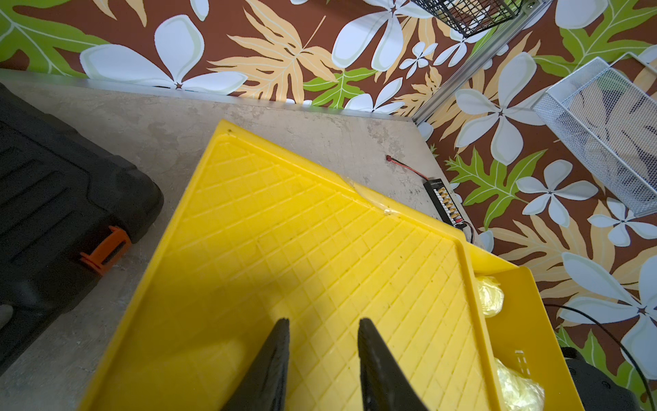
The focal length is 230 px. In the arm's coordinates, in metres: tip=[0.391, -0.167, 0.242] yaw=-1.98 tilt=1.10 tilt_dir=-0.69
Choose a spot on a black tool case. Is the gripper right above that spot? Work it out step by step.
Black tool case: at (80, 204)
Going straight down, the gripper lands at: (316, 334)
Error right in the picture ~ -0.157 m
Error up in the picture ~ 0.095 m
Picture right, in the arm's axes = (cos(yaw), sin(yaw)) = (cos(-1.98), sin(-1.98)) = (-0.398, -0.917)
Picture up, in the arm's axes = (-sin(yaw), cos(yaw)) = (0.917, -0.398)
Move = error right * picture right + error up * picture up = -0.157 * (-0.398, -0.917) + 0.095 * (0.917, -0.398) = (0.150, 0.106) m
New position = tip + move = (0.391, -0.167) + (0.150, 0.106) = (0.541, -0.061) m
Distance to move = sqrt(0.150**2 + 0.106**2) = 0.184 m
Lined up (within 0.02 m)? 0.184 >= 0.02, so no
